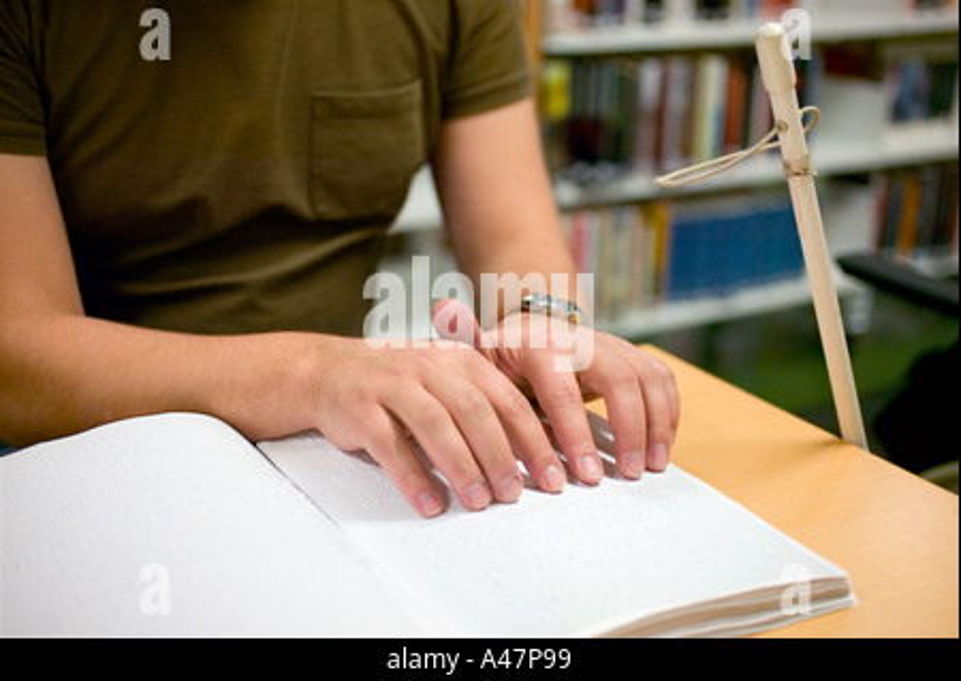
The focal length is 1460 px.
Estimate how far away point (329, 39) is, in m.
1.592
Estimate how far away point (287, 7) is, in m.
1.554
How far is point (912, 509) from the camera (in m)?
1.098
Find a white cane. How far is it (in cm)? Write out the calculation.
Location: (804, 216)
Edge pixels: (761, 28), (863, 447)
Size in the image = √((863 − 761)² + (447 − 28)²) = 431 px
Physical size ≈ 33.0 cm
Distance from the camera = focal length × physical size / size in the image = 1460 × 33.0 / 431 = 111.8 cm
